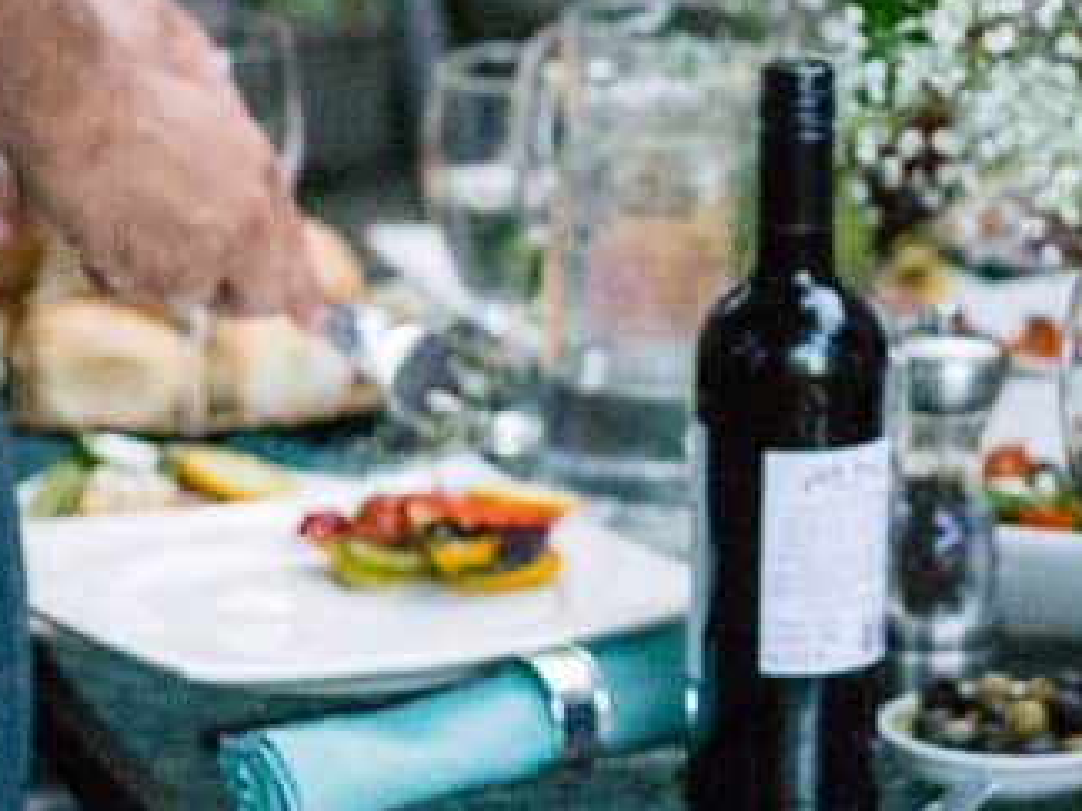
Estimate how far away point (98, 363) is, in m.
2.94
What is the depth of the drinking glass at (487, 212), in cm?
297.7
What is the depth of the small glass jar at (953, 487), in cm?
255.5
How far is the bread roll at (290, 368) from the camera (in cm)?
295.1
